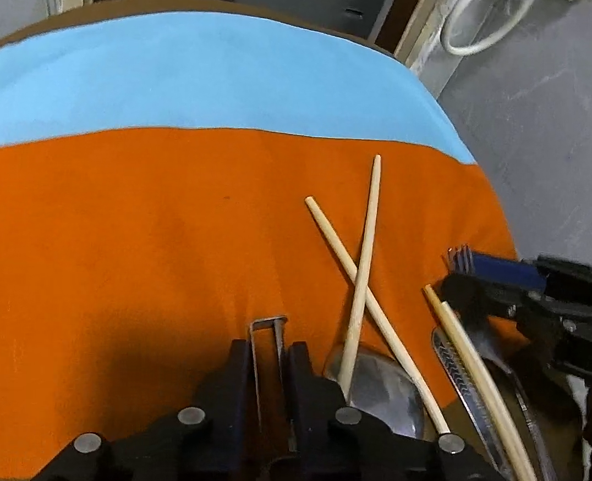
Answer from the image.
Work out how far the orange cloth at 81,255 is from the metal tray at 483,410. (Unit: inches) Roughly 7.4 inches
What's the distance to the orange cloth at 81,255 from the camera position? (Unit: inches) Roughly 4.4 inches
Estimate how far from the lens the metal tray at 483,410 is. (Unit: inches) Roughly 5.1 inches
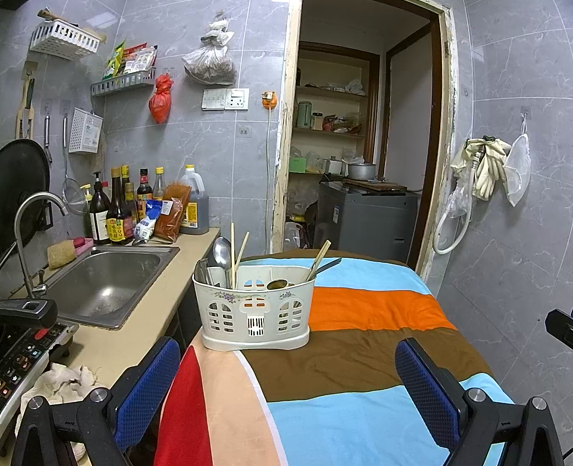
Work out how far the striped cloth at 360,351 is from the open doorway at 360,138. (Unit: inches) Roughly 85.2 inches
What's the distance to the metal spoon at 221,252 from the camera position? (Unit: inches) Roughly 16.6 inches
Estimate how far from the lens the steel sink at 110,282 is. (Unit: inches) Roughly 28.8 inches
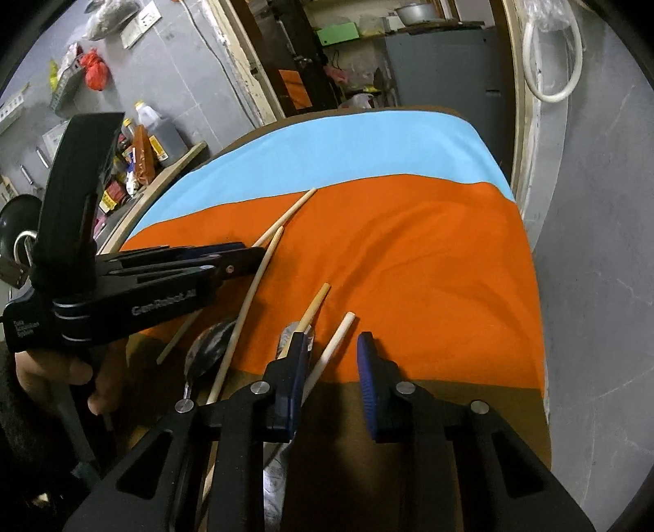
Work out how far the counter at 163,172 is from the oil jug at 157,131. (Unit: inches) Roughly 5.3 inches
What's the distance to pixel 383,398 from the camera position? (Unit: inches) Roughly 2.8 inches
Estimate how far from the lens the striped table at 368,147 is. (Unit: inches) Roughly 8.6 inches
